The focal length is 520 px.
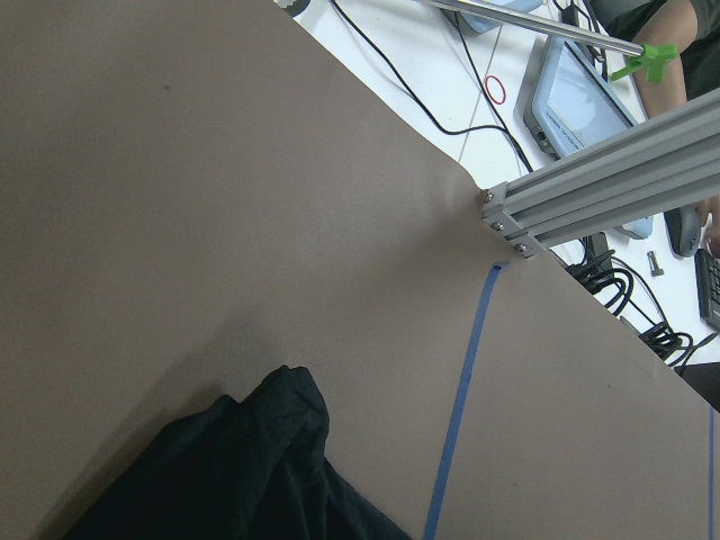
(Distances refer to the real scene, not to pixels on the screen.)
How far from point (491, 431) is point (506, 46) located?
58.4cm

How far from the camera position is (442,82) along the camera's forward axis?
64.4cm

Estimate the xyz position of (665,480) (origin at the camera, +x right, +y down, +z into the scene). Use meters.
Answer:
(0.308, 0.210, 0.527)

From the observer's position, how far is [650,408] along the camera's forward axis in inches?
21.37

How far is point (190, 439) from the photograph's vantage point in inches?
10.01

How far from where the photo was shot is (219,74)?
1.076 feet

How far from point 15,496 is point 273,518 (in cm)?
11.3

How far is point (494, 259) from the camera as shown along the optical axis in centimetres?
44.5

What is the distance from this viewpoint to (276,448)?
0.26 meters

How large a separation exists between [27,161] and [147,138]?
6.1 cm

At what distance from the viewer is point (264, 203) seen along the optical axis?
0.33 meters

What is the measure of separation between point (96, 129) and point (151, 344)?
0.382ft

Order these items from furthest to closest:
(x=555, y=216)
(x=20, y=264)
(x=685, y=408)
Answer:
(x=685, y=408)
(x=555, y=216)
(x=20, y=264)

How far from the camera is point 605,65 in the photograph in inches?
36.07

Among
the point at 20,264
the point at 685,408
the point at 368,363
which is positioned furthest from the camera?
the point at 685,408

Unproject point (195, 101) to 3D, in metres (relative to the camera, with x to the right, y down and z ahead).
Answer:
(-0.099, -0.102, 0.313)

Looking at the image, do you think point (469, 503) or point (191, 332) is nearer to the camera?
point (191, 332)

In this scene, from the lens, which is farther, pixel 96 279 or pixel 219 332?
pixel 219 332

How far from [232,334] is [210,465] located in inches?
2.83

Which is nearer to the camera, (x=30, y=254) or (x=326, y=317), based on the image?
(x=30, y=254)

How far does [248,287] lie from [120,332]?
0.241 ft

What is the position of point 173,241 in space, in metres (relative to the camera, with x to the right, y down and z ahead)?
(-0.102, -0.017, 0.285)

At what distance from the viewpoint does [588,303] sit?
518 mm
